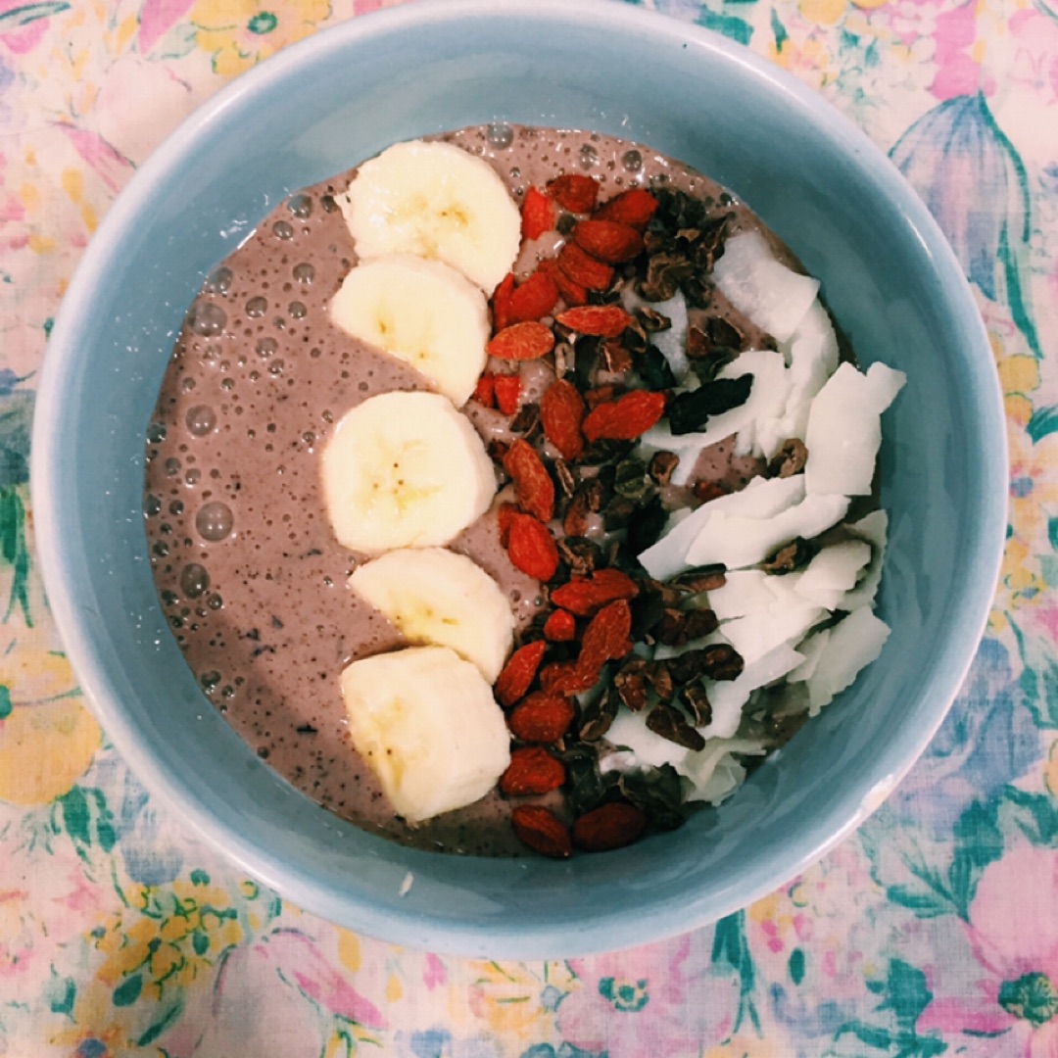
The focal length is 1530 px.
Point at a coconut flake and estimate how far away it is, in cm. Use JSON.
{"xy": [763, 532], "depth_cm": 24.4}
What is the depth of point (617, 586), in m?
0.250
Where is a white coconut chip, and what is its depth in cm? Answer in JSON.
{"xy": [699, 518], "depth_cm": 24.6}
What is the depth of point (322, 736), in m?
0.253
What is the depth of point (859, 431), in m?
0.241
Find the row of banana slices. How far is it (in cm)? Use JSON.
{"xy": [421, 474], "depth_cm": 25.0}
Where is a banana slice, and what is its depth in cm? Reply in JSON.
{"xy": [426, 729], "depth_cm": 24.2}
